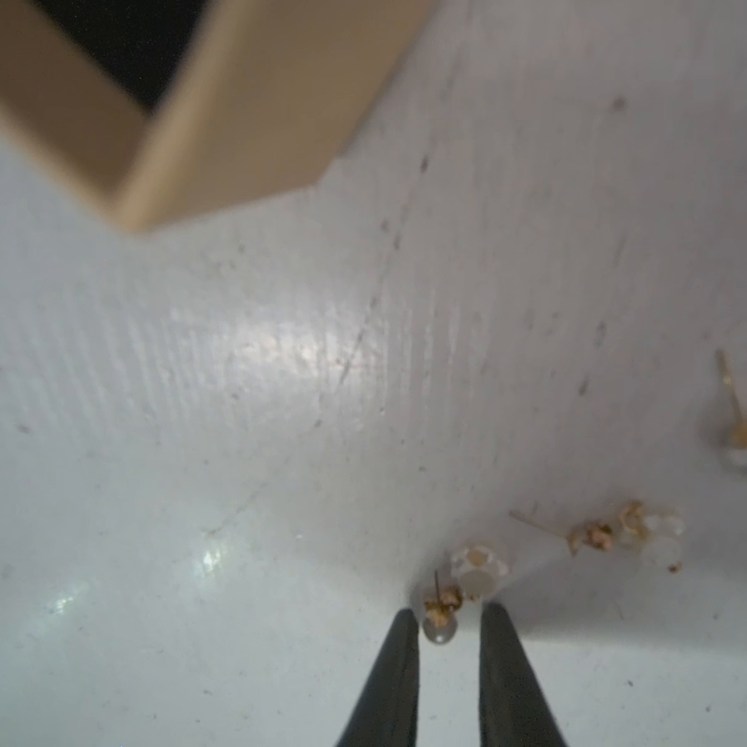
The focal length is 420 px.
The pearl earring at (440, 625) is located 3mm from the end effector's fingertips.
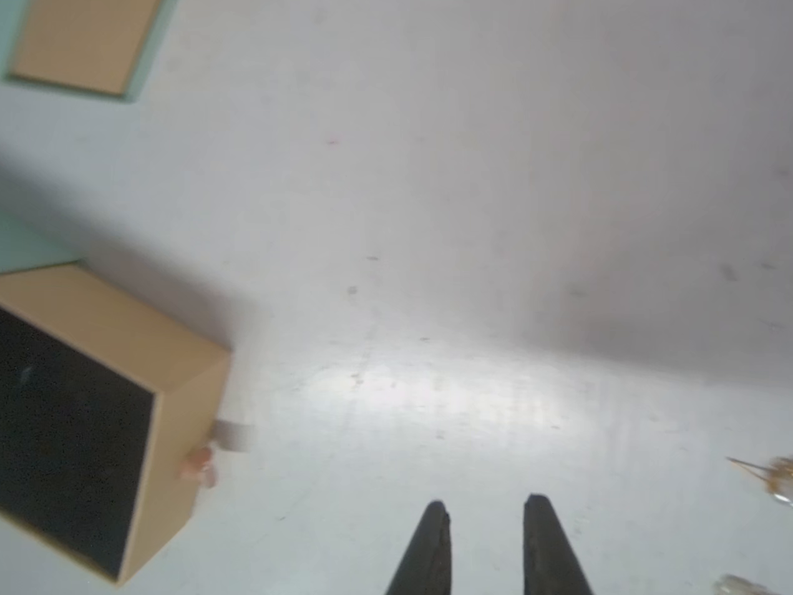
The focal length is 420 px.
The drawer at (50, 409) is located 162mm from the end effector's fingertips.
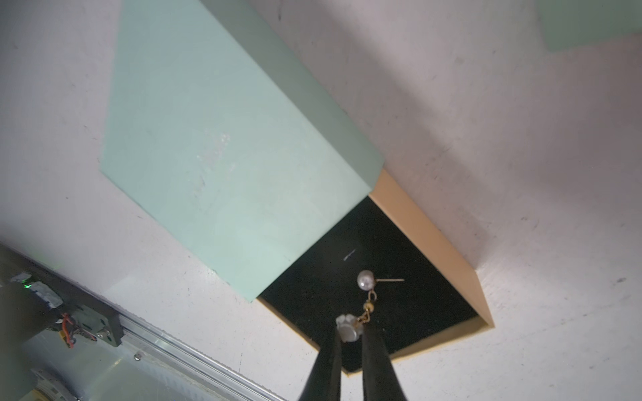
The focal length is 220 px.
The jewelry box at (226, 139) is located 85mm from the end effector's fingertips.
